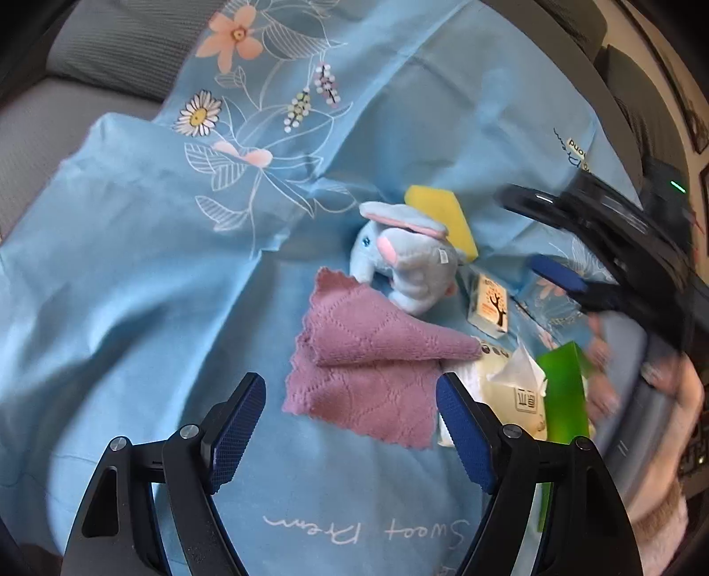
**Question:** Distance from camera: which is greater, the pale blue plush elephant located at (408,262) or the green box located at (565,390)?
**Answer:** The green box sits farther back.

**Question:** Distance from camera: which is greater, the yellow sponge located at (443,212) or the purple cloth located at (367,367)?
**Answer:** The yellow sponge sits farther back.

**Question:** Distance from camera: which is greater, the soft tissue pack located at (509,390) or the light blue flowered sheet located at (132,310)?
**Answer:** The soft tissue pack sits farther back.

**Question:** Distance from camera: which is greater, the surface at (450,349) or the small tree-printed packet located at (489,305)?
**Answer:** The small tree-printed packet located at (489,305) sits farther back.

**Question:** Distance from camera: which is greater, the surface at (250,365) or the surface at (393,156)?
**Answer:** The surface at (393,156) sits farther back.

**Question:** Distance from camera: which is greater, the surface at (495,340) or the surface at (255,507)?
**Answer:** The surface at (495,340) sits farther back.

